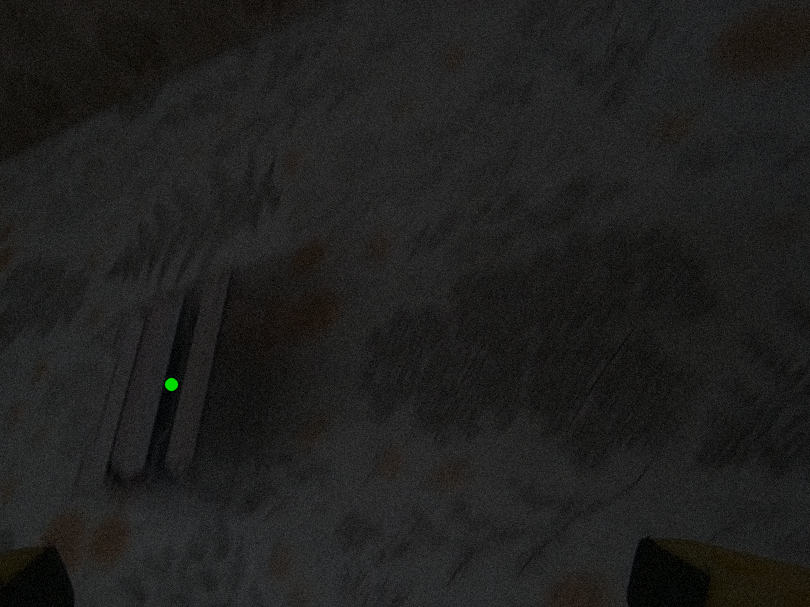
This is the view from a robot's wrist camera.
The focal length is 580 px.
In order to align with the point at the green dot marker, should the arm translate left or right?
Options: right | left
left

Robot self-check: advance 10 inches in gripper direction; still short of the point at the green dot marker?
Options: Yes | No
No

